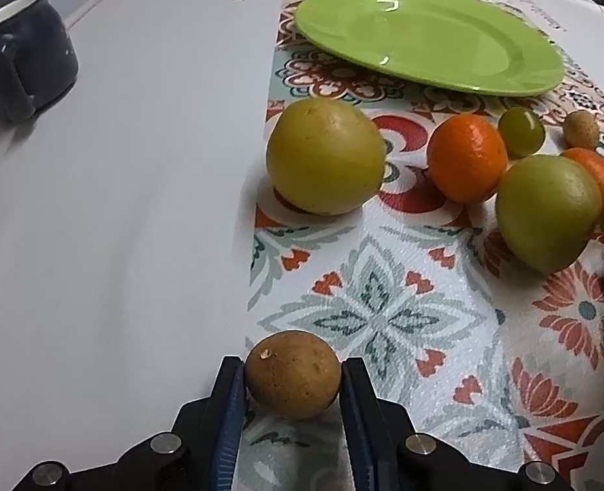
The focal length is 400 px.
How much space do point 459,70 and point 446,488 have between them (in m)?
0.27

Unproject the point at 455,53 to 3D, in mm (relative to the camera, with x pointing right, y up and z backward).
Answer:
(119, 150, -271)

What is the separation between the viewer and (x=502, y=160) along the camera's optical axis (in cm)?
16.0

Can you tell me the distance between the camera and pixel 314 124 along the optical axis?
0.480ft

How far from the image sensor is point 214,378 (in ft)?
0.44

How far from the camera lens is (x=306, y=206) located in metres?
0.16

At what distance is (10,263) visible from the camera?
167 mm

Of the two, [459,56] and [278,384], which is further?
[459,56]

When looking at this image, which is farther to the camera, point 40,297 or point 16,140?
point 16,140

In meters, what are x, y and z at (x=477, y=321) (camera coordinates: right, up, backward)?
(0.069, -0.029, -0.144)

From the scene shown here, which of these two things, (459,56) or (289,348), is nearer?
(289,348)

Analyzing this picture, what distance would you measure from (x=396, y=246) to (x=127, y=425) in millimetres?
127

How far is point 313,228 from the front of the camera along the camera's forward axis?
6.83 inches

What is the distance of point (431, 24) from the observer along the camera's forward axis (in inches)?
12.02

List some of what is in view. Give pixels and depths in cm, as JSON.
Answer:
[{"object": "white table", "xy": [101, 216], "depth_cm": 18.3}, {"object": "dark blue mug", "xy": [26, 52], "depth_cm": 21.3}, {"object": "small brown round fruit", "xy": [294, 376], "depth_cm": 9.7}]

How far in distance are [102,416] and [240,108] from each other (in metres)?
0.18

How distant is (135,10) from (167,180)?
327 millimetres

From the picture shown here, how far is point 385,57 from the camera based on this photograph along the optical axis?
25.2 centimetres
